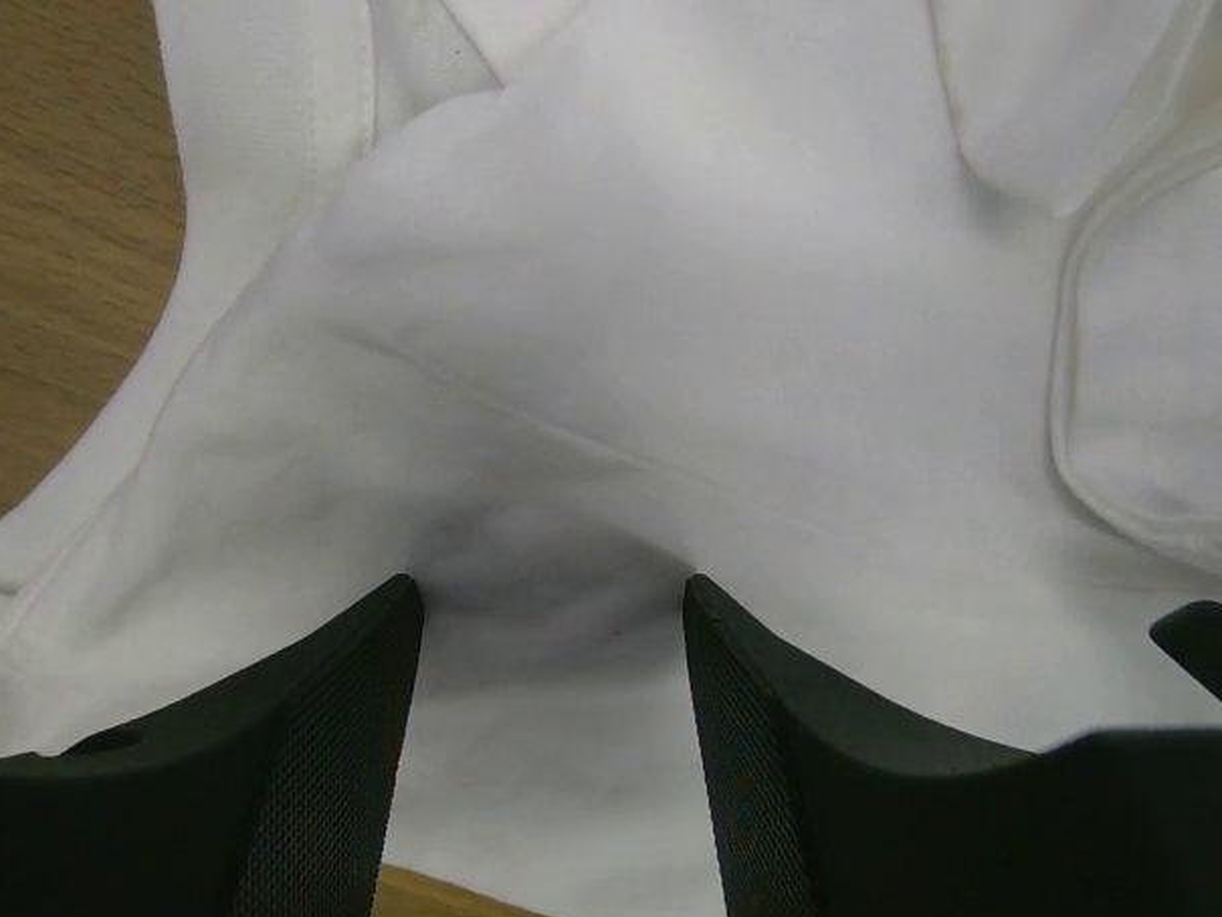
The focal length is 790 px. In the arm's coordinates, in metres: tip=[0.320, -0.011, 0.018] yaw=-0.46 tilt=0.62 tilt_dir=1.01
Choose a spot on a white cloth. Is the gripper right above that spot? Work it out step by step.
White cloth: at (677, 303)
Going straight down, the gripper lands at: (546, 592)
Gap right in the image ≈ 0.024 m
Gap up in the image ≈ 0.053 m
Image right, in the arm's axes = (cos(yaw), sin(yaw)) = (cos(-0.46), sin(-0.46)) = (0.896, -0.444)
Image up, in the arm's axes = (-sin(yaw), cos(yaw)) = (0.444, 0.896)
Move = gap right × image right + gap up × image up = 0.024 × (0.896, -0.444) + 0.053 × (0.444, 0.896) = (0.045, 0.037) m
New position = tip + move = (0.320, -0.011) + (0.045, 0.037) = (0.365, 0.026) m
Distance to move = √(0.045² + 0.037²) = 0.058 m
Lined up (within 0.02 m)? 0.058 ≥ 0.02, so no
